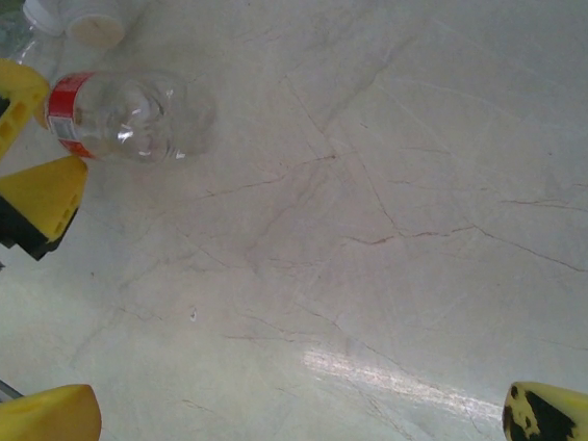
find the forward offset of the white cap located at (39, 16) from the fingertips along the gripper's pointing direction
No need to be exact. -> Approx. 13 in.
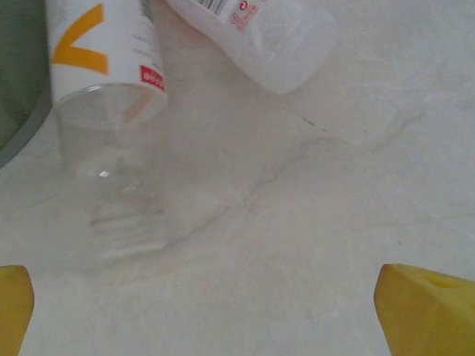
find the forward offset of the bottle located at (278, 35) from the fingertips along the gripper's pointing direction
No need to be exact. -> Approx. 5 in.
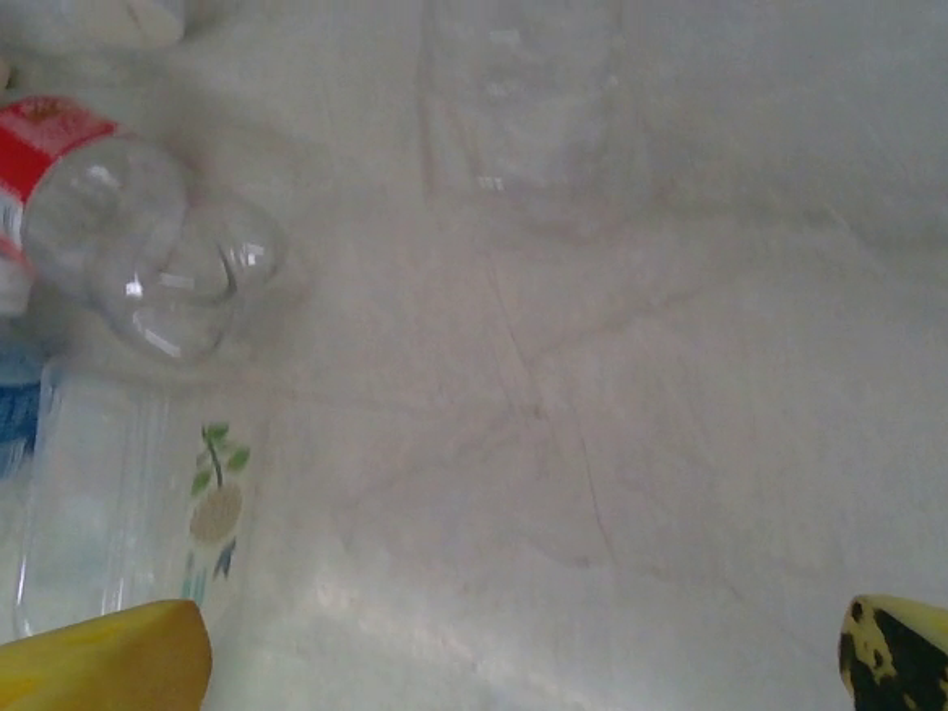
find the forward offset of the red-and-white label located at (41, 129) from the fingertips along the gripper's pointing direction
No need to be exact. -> Approx. 6 in.
